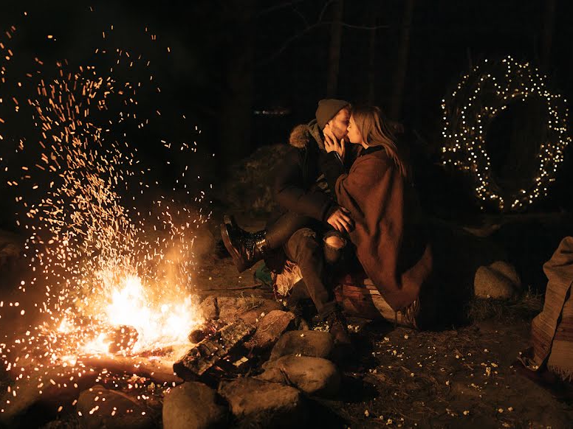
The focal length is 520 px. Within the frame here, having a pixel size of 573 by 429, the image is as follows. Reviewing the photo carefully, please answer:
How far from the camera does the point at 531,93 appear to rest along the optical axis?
811 centimetres

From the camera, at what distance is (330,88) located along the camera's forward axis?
937cm

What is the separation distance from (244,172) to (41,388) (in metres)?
5.88

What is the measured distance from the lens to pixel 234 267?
6.28 metres

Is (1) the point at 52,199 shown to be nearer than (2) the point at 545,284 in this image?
No

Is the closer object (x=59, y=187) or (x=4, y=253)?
(x=4, y=253)

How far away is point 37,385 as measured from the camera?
11.2ft

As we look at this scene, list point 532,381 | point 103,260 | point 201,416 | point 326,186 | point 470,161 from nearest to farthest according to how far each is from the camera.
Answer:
point 201,416
point 532,381
point 326,186
point 103,260
point 470,161

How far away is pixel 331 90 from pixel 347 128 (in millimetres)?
5047

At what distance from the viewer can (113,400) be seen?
3331 millimetres

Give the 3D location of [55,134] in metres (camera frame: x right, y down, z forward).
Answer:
(-3.56, -1.23, 7.98)

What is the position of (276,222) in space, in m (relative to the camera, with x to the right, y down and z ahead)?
(-0.09, 0.08, 4.75)

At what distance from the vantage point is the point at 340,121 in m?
4.52

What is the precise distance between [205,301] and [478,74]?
554 cm

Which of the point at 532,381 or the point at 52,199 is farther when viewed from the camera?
the point at 52,199

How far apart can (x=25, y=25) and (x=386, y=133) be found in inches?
269

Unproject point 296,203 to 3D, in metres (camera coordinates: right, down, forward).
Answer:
(0.09, -0.10, 4.52)

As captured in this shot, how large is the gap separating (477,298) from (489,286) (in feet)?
0.55

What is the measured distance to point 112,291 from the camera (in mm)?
4929

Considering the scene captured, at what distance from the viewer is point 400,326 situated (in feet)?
15.3

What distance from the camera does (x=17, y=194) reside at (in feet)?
24.7

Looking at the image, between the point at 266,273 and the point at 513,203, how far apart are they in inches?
182

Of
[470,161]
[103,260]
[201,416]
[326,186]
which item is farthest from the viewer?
[470,161]
